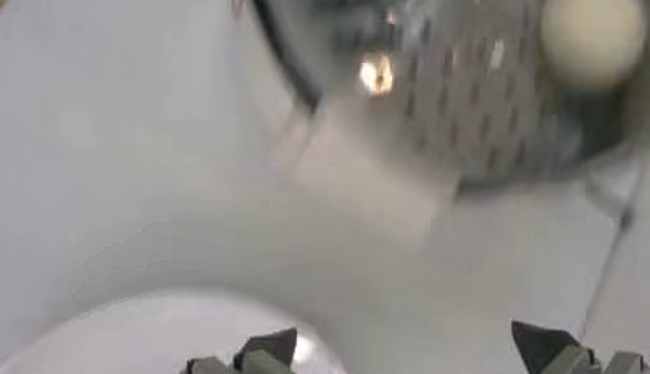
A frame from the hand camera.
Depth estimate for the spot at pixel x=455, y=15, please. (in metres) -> Somewhere near 0.348 m.
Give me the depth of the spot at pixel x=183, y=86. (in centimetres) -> Maybe 44.2 cm.
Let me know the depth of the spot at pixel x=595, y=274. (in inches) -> It's 21.1 in away.
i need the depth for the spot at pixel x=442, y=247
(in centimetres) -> About 49.2 cm from the camera.
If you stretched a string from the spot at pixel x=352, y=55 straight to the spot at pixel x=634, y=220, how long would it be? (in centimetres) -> It's about 40.6 cm.
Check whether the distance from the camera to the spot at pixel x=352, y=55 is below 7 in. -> No
